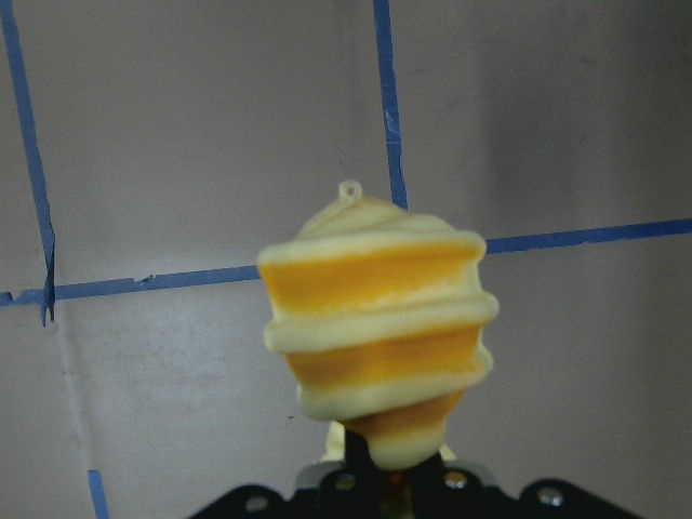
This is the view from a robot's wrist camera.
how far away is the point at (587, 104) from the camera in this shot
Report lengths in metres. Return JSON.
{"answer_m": 0.330}
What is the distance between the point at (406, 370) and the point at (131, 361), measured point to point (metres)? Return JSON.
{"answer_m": 0.304}
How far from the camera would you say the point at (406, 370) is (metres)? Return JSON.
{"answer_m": 0.117}
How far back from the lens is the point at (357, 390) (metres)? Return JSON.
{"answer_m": 0.116}
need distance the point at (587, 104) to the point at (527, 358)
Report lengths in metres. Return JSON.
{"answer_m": 0.178}
